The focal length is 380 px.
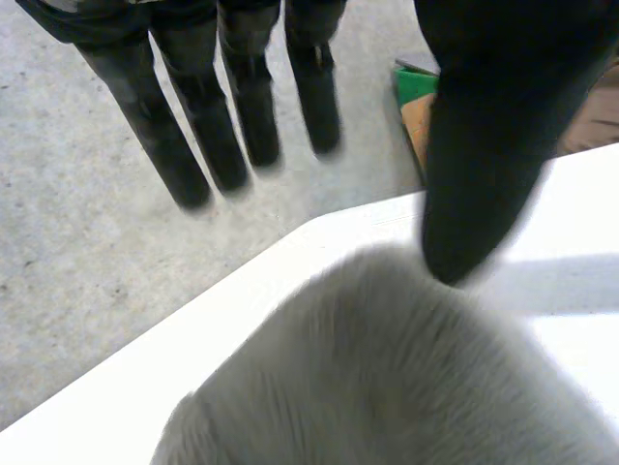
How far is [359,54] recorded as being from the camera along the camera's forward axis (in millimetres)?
1124

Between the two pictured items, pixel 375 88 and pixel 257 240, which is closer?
pixel 257 240

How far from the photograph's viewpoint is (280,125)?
2.803 feet

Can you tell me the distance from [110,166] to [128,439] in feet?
1.390

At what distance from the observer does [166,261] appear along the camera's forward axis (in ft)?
2.064

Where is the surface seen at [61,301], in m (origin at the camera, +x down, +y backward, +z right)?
(0.091, -0.516, -0.342)

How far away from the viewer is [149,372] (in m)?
0.419

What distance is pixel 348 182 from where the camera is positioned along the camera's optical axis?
1.006m

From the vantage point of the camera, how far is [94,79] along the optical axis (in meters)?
0.586

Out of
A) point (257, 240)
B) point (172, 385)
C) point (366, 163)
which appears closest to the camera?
point (172, 385)

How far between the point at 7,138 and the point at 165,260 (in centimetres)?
26.8

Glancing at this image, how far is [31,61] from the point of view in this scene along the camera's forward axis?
532 millimetres

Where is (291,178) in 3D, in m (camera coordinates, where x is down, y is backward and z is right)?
(-0.128, -0.858, -0.042)

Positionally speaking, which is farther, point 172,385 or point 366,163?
point 366,163

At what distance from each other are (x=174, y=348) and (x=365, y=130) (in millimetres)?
835

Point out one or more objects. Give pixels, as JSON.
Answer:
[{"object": "towel", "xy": [388, 387]}]

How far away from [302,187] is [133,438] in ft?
2.126

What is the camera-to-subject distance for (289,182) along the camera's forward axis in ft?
2.795
